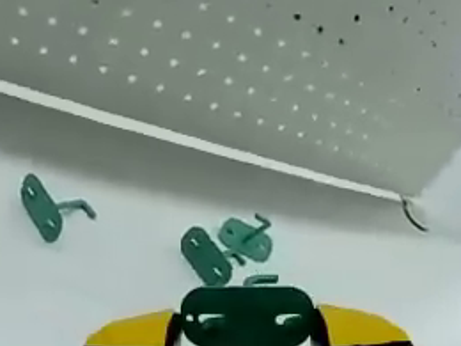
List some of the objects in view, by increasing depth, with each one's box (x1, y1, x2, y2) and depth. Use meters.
- yellow-green object: [21, 174, 98, 243]; 0.196 m
- yellow-green object: [181, 227, 232, 287]; 0.238 m
- yellow-green object: [218, 213, 273, 263]; 0.283 m

